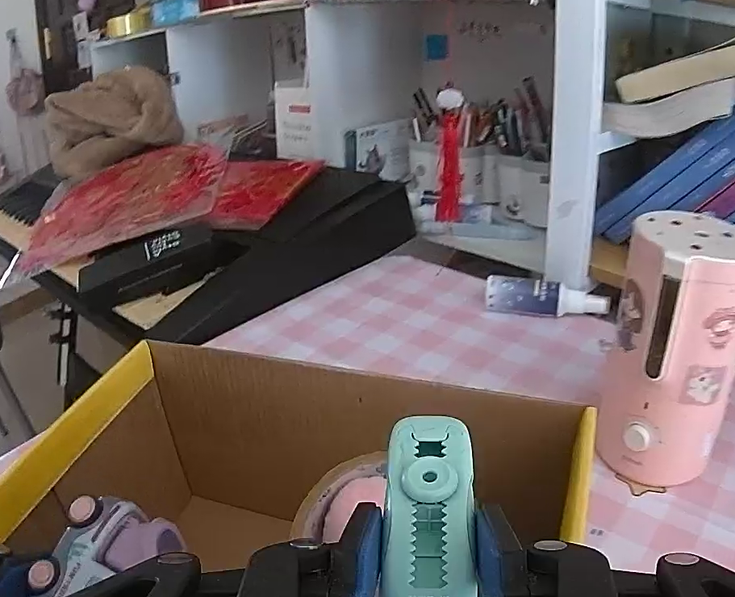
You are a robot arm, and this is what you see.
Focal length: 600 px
> Identify whichever of the spot at (119, 176) and the pink-checked desk seen at (445, 323) lies farther from the camera.
A. the spot at (119, 176)
B. the pink-checked desk seen at (445, 323)
A
> Identify whichever of the spot at (520, 151) and the spot at (222, 273) lies farther from the camera.
A. the spot at (520, 151)
B. the spot at (222, 273)
A
> Identify whichever of the spot at (703, 73) and the spot at (114, 494) lies farther from the camera.
A. the spot at (703, 73)
B. the spot at (114, 494)
A
> Identify whichever of the spot at (205, 94) and the spot at (578, 456) lies farther from the camera.
A. the spot at (578, 456)
B. the spot at (205, 94)
B
> Distance of the spot at (114, 494) relative to the pink-checked desk seen at (445, 323)?
A. 608 mm
B. 336 mm
B
> Measure how far the spot at (222, 273) and the spot at (578, 456) are from each other.
A. 929 mm
B. 457 mm
C. 225 mm
B
